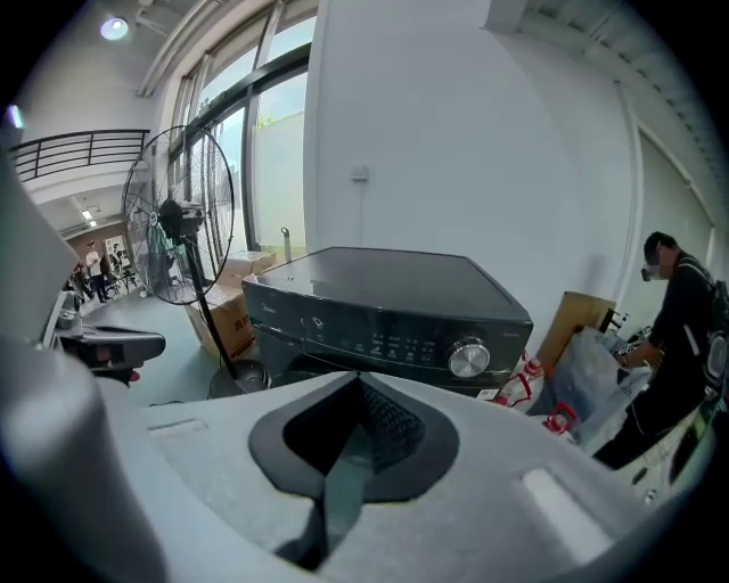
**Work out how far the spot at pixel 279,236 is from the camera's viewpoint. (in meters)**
1.511 m

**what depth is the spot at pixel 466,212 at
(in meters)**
0.753 m

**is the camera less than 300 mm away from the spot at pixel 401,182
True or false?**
false

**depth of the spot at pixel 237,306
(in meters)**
1.073 m

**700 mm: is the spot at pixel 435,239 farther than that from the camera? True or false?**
true

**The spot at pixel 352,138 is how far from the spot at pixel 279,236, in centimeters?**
109.5 cm

